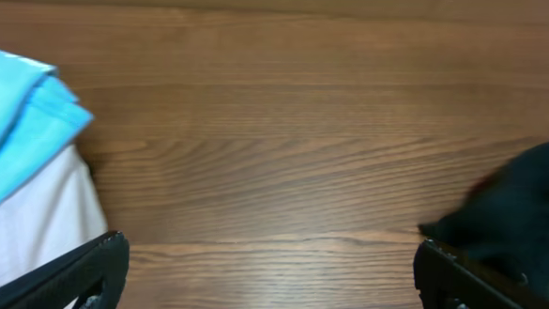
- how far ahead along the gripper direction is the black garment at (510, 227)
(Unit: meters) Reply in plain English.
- Something like 0.19 m.
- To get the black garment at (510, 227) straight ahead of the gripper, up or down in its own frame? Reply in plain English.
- Go down.
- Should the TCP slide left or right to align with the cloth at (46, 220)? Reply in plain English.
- It's left for the cloth at (46, 220).
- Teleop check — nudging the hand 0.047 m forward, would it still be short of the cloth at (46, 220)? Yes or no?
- Yes.
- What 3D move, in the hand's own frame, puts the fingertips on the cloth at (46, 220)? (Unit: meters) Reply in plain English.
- Move 0.17 m left, 0.08 m down and 0.11 m forward.
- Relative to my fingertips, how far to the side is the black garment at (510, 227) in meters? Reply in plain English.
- Something like 0.26 m right.
